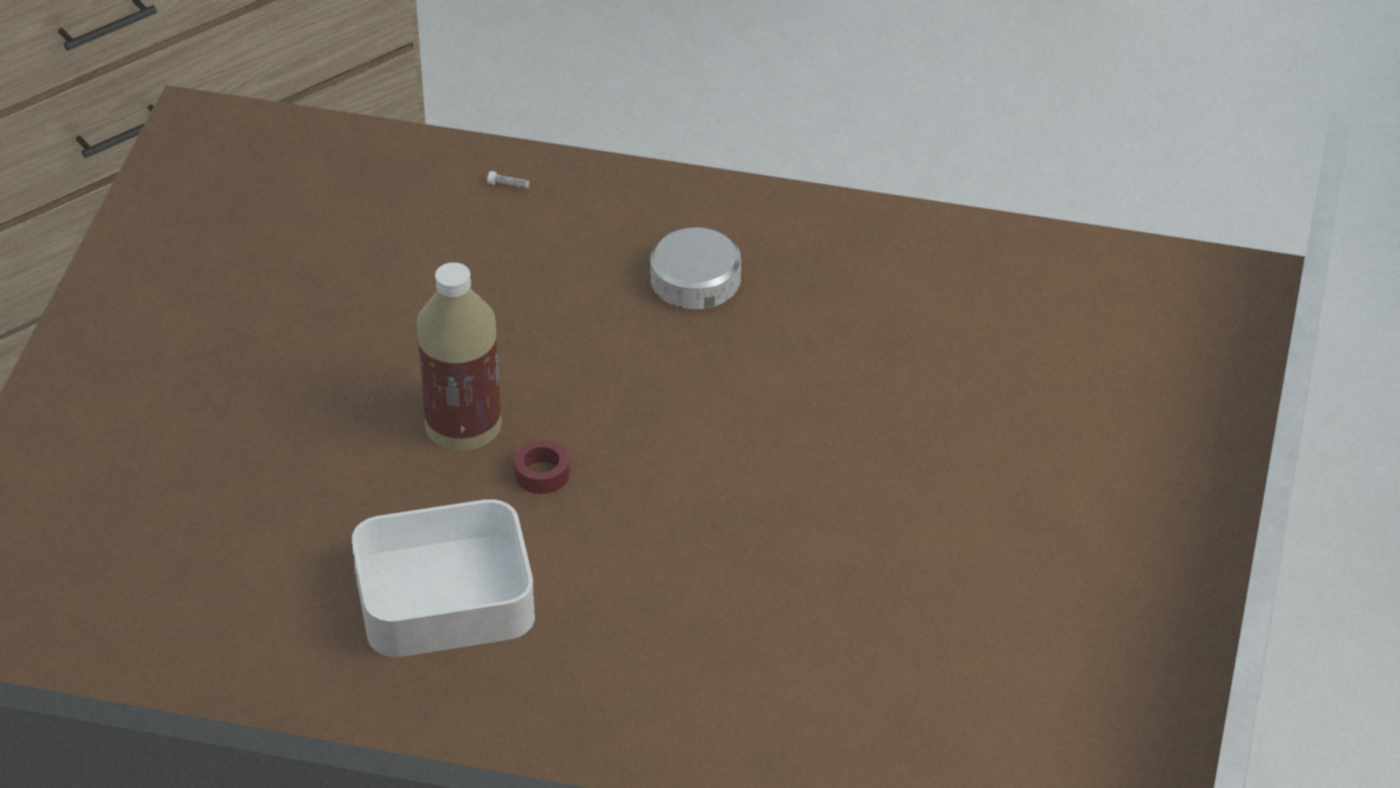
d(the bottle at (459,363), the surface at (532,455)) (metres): 0.12
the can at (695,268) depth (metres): 3.35
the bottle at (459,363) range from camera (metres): 3.15
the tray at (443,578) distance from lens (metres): 3.11
